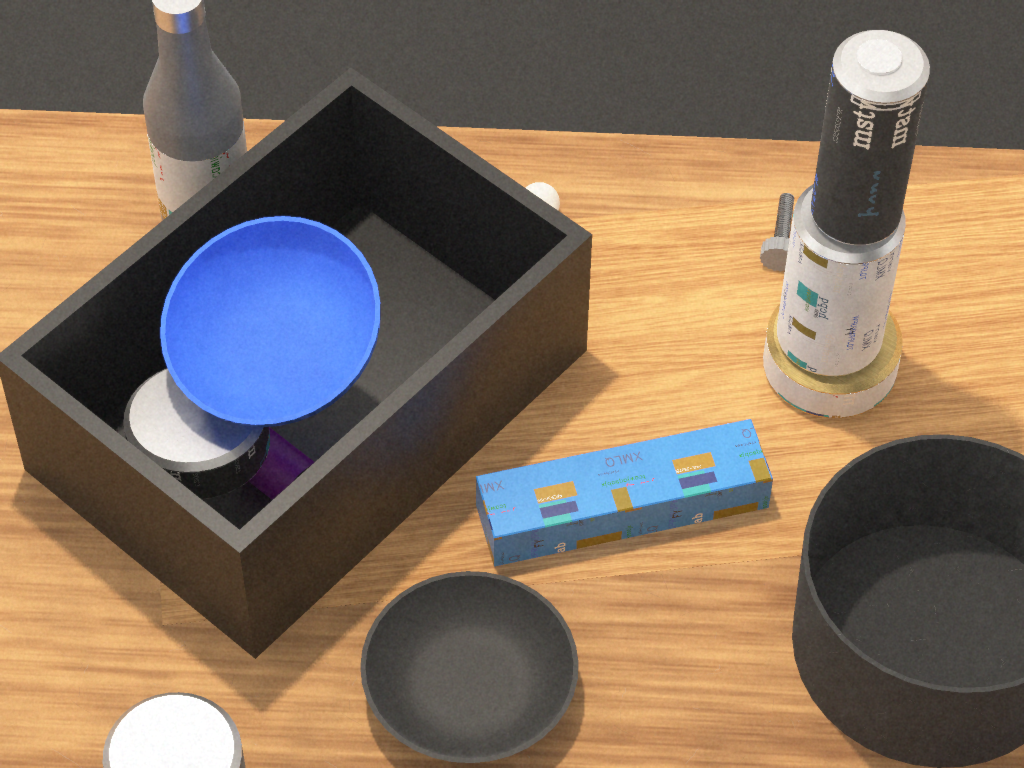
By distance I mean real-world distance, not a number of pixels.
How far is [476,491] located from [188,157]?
0.889 ft

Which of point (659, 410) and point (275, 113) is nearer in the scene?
point (659, 410)

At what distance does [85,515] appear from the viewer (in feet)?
5.37

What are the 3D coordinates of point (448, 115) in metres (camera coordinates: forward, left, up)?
(2.746, 0.065, 0.274)

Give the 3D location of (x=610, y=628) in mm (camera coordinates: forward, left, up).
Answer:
(1601, -59, -145)

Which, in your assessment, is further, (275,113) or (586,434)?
(275,113)

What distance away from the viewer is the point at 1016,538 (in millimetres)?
1613

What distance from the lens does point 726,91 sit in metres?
2.77

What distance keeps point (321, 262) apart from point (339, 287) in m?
0.02

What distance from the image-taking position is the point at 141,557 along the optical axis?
1.61 metres

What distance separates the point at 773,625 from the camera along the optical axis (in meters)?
1.60

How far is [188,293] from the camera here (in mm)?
1613

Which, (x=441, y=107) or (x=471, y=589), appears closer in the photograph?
(x=471, y=589)

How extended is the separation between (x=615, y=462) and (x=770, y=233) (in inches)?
9.15

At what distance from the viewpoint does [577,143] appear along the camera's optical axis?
181.6 centimetres

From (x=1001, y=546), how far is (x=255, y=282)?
47.9cm

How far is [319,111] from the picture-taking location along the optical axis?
1673 mm
